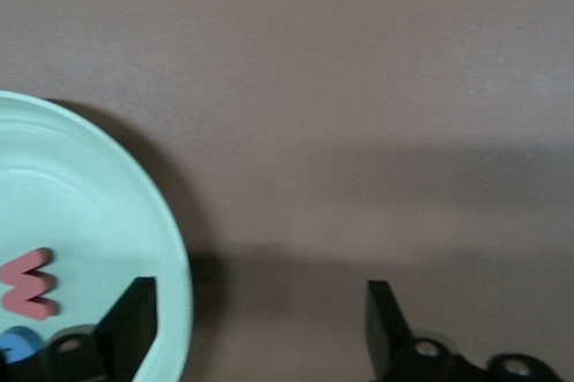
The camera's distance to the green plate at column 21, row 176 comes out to 22.9 cm.
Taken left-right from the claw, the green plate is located 12.8 cm left.
